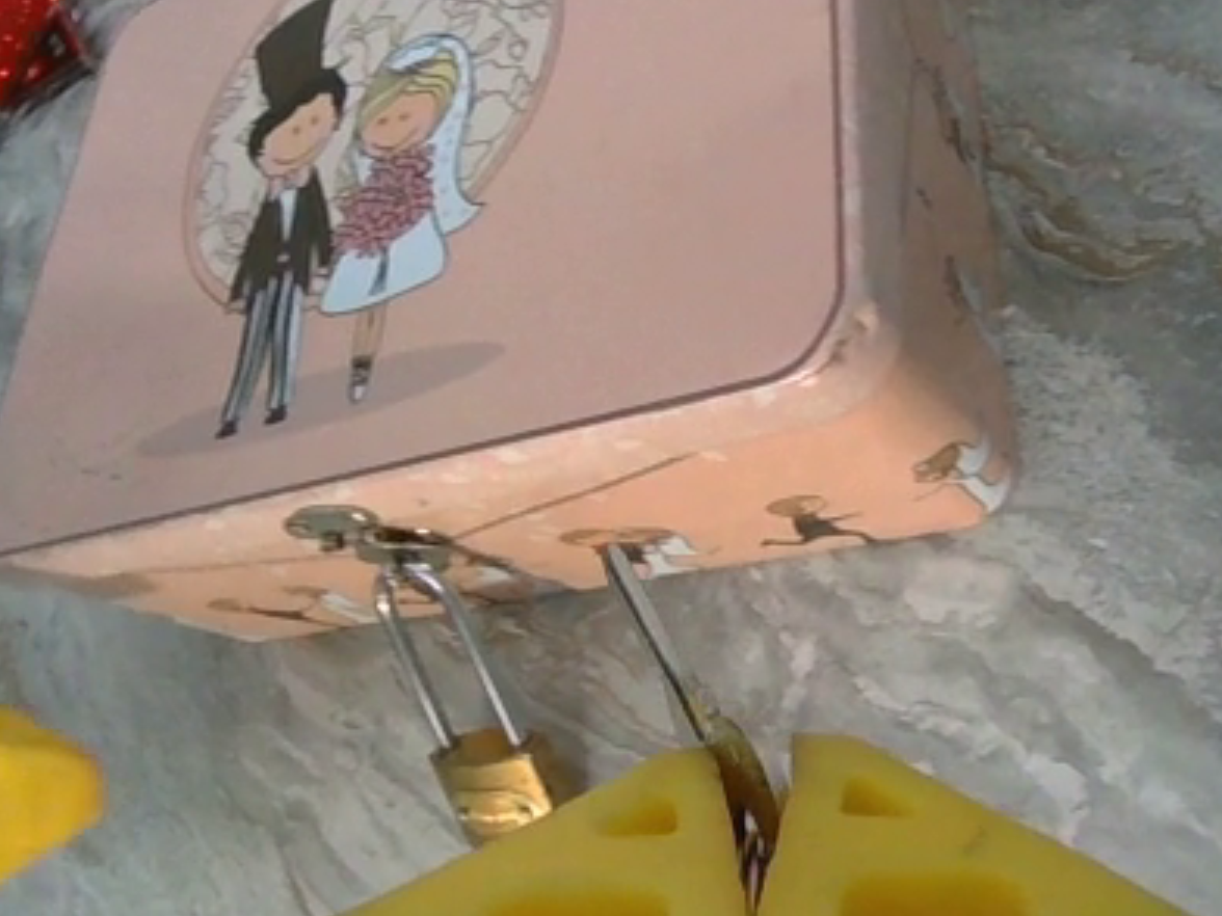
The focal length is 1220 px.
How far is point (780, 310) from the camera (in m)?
0.18
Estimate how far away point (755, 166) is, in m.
0.20
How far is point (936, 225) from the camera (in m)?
0.23
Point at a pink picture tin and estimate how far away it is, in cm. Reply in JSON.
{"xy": [528, 216], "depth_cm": 22.4}
